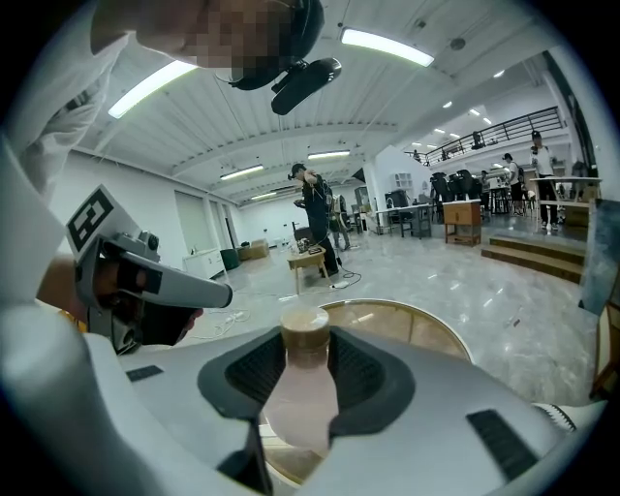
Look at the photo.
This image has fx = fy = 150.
the white ribbed ceiling near (290,127) z-depth: 2.37 m.
extra camera distance the spot at pixel (233,231) compared to the spot at pixel (202,220): 1.14 m.
the spot at pixel (413,244) depth: 2.62 m.
sensor-to-spot at pixel (414,333) distance: 0.41 m.
Euclidean the white ribbed ceiling near (290,127)–the spot at pixel (233,231): 3.99 m.
camera range to the spot at pixel (254,169): 3.23 m.
closest between the spot at pixel (228,323) and the spot at pixel (369,200): The spot at pixel (228,323).
